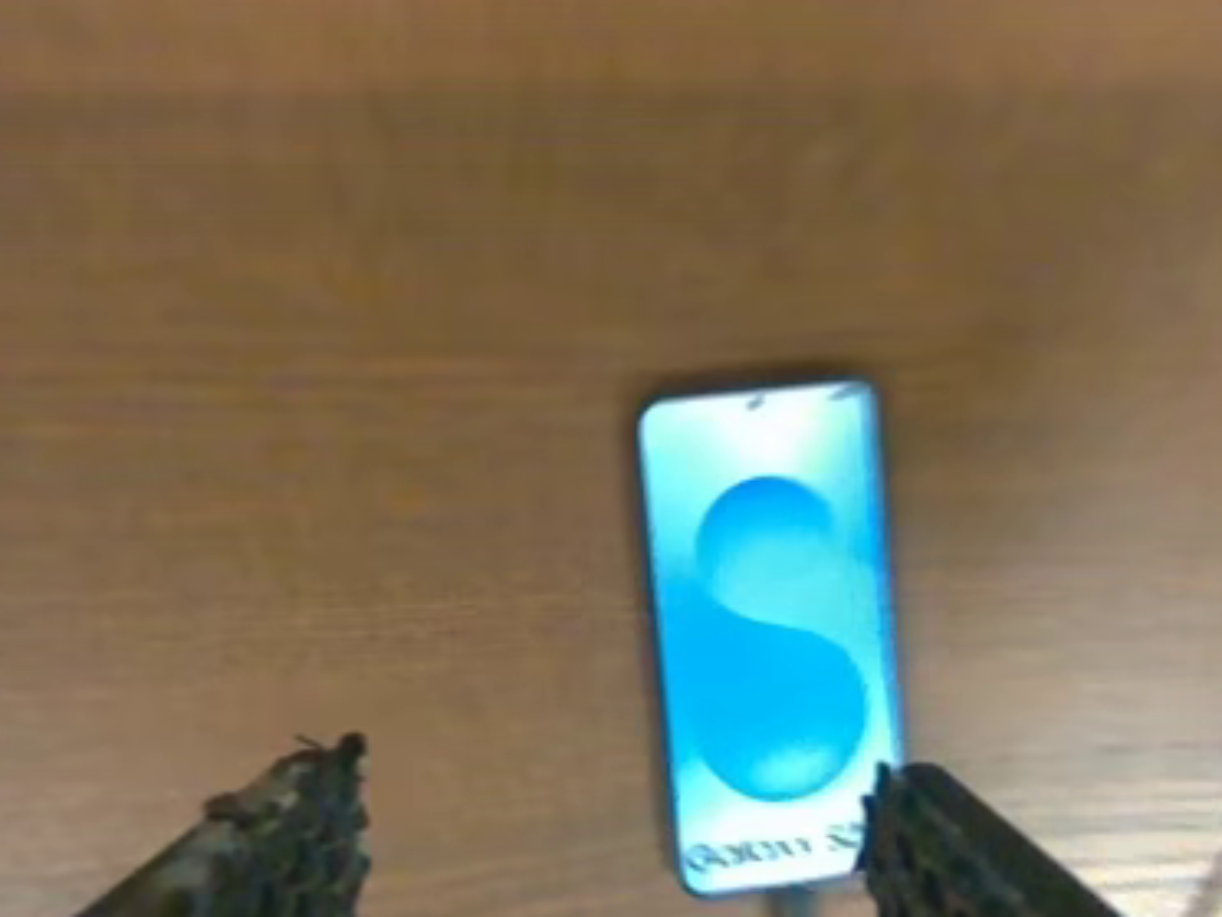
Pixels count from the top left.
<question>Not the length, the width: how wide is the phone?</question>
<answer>Approximately 0.074 m.</answer>
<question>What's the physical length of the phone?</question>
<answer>Approximately 0.157 m.</answer>
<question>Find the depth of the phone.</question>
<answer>Approximately 0.331 m.</answer>
